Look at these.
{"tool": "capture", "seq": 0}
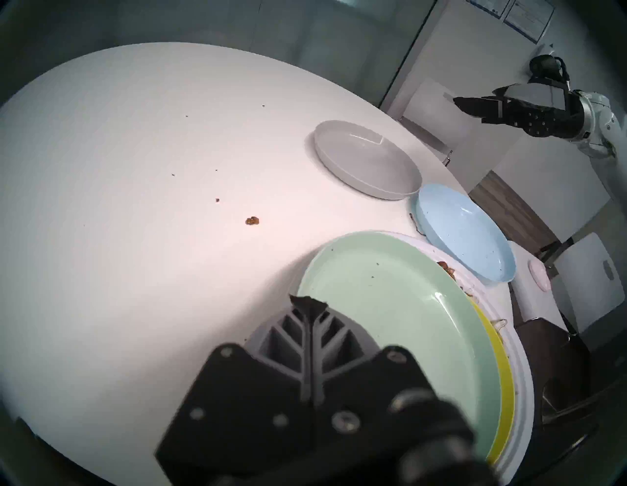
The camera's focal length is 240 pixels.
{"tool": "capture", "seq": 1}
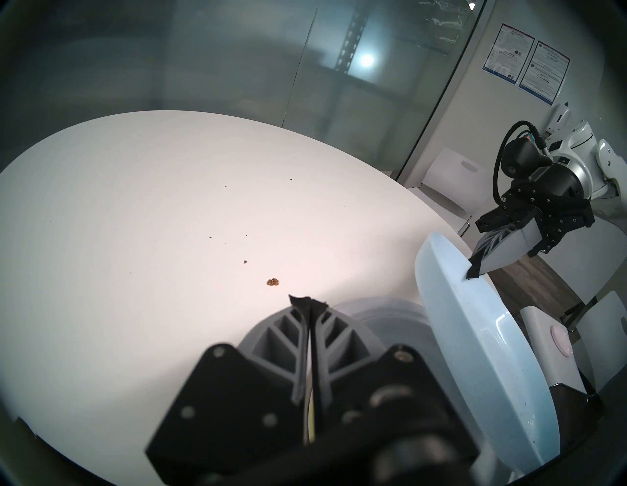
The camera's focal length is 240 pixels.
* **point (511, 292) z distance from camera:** 202.6 centimetres.
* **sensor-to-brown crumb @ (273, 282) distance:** 26.0 centimetres.
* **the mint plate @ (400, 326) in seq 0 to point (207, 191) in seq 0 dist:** 21.5 centimetres.
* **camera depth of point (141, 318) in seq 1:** 18.2 centimetres.
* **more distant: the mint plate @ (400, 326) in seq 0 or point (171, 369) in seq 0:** The mint plate @ (400, 326) in seq 0.
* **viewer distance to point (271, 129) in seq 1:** 68.8 centimetres.
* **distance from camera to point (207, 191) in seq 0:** 22.9 centimetres.
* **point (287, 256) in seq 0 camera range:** 21.4 centimetres.
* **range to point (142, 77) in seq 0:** 33.0 centimetres.
